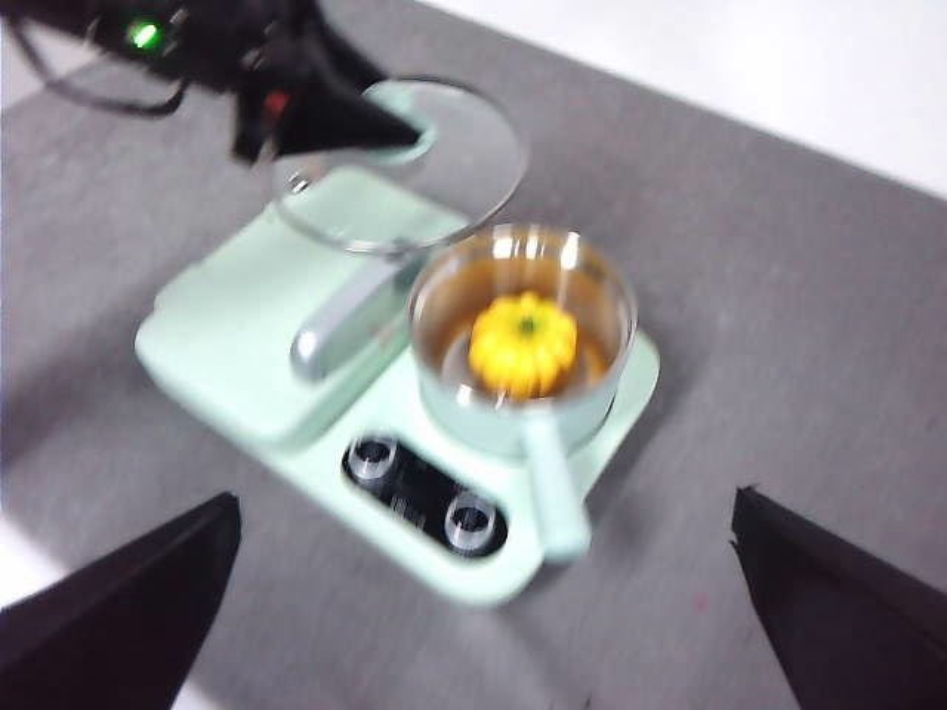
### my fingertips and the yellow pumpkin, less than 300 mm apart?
No.

